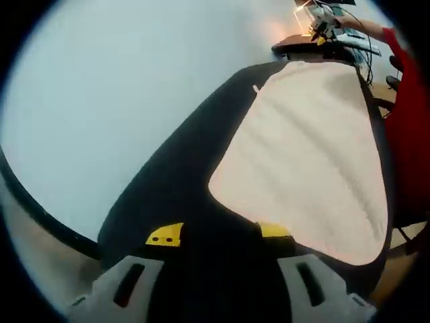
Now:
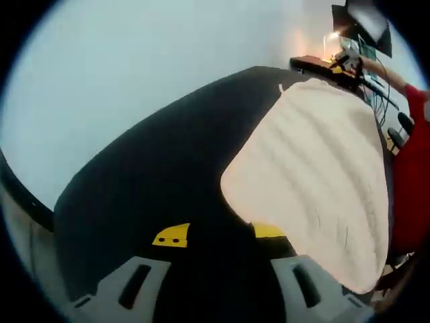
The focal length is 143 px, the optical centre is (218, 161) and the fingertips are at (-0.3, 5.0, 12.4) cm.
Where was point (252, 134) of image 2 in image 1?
[231, 142]
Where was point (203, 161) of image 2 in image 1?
[192, 172]
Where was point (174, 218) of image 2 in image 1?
[169, 219]
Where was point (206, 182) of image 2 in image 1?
[196, 188]
